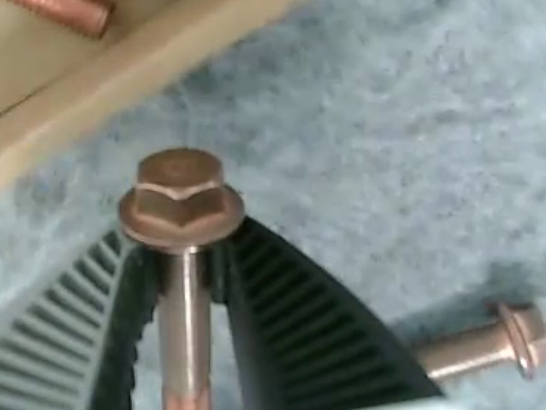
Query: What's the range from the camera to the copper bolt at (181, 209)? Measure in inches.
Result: Roughly 4.5 inches from the viewpoint.
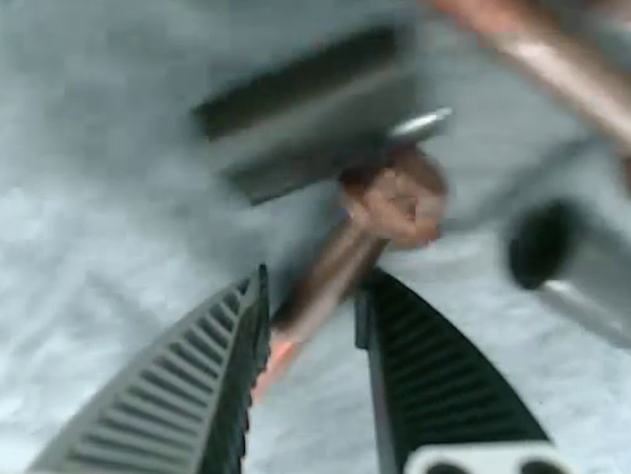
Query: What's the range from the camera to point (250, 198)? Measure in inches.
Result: Roughly 4.3 inches from the viewpoint.
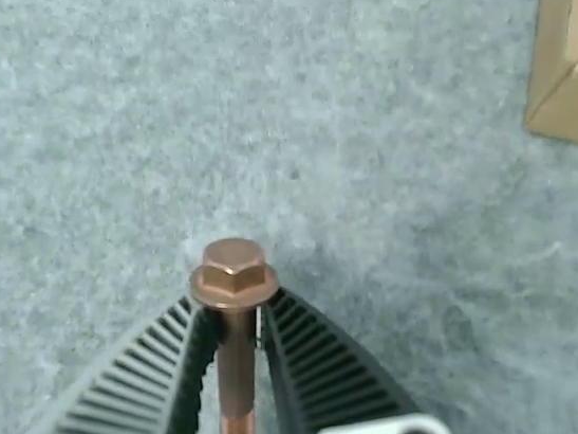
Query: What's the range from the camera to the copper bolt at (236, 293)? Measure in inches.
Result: Roughly 4.5 inches from the viewpoint.
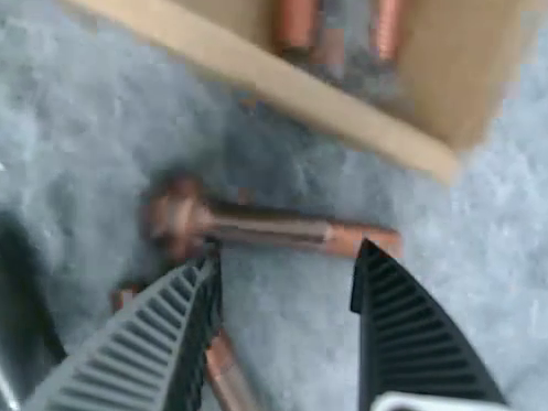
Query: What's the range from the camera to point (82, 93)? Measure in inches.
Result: Roughly 4.0 inches from the viewpoint.
